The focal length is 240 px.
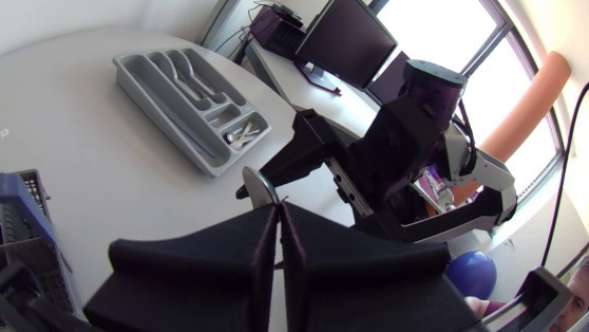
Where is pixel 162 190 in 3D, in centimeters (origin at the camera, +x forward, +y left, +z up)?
(35.7, 22.0, -4.6)

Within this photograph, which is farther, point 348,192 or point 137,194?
point 137,194

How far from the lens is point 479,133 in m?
2.047

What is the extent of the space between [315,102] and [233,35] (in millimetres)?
603

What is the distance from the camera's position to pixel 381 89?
1.547 m

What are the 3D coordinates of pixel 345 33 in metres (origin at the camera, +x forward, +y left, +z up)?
(1.115, -0.285, 0.697)

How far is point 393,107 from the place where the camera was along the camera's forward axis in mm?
153

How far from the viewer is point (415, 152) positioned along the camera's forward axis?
0.144 metres

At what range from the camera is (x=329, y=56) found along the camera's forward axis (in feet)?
3.935

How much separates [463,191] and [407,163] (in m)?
2.206

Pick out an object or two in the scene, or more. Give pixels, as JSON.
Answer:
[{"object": "organizer", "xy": [188, 92]}]

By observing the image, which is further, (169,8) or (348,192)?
(169,8)

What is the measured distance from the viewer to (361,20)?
3.559 ft

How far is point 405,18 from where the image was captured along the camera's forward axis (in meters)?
1.717

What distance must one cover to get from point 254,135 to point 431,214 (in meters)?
1.687

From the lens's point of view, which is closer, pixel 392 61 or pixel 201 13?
pixel 201 13

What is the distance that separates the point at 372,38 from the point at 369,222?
1390mm

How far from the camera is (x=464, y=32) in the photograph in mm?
1648
